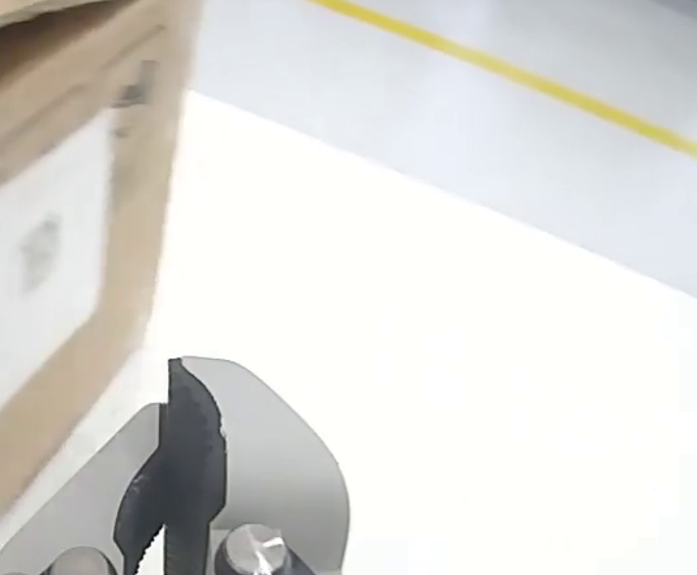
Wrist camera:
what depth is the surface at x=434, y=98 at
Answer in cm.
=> Around 188.2 centimetres.
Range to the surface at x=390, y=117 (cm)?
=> About 175.2 centimetres from the camera.
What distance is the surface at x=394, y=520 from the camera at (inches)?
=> About 10.5 inches from the camera.
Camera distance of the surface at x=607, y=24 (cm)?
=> It's about 259.9 centimetres away.
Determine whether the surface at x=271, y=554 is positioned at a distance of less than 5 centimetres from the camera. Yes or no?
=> No
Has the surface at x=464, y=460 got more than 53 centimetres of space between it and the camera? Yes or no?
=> No
